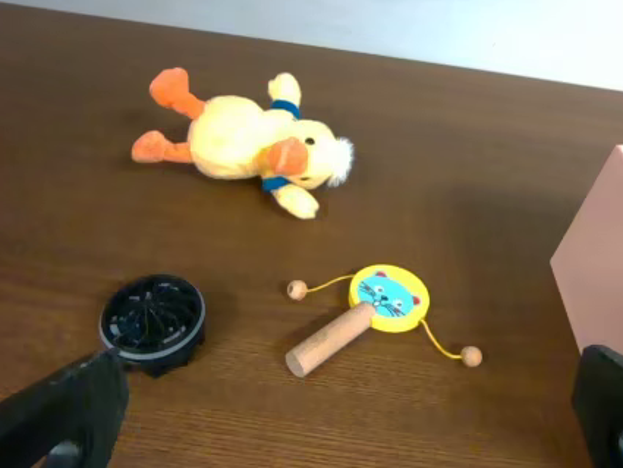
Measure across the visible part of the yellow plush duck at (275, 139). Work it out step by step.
Real size: about 15.3 cm
Edge pixels: (152, 96), (350, 165)
Apparent size = sqrt((350 - 152)^2 + (165 - 96)^2) = 210 px
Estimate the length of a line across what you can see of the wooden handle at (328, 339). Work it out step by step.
Real size: about 6.0 cm
Edge pixels: (289, 369), (373, 306)
Apparent size = sqrt((373 - 289)^2 + (369 - 306)^2) = 105 px
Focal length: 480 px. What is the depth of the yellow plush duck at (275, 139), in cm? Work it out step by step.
Depth = focal length * real size / apparent size = 480 * 15.3 / 210 = 35.0 cm
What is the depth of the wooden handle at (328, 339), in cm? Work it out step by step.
Depth = focal length * real size / apparent size = 480 * 6.0 / 105 = 27.4 cm
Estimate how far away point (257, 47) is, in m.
0.570
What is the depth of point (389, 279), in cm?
30.2
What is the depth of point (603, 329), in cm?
26.4
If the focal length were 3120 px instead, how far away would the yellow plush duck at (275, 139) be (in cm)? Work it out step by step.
Depth = focal length * real size / apparent size = 3120 * 15.3 / 210 = 227.3 cm
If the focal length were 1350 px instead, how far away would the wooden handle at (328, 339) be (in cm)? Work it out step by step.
Depth = focal length * real size / apparent size = 1350 * 6.0 / 105 = 77.1 cm
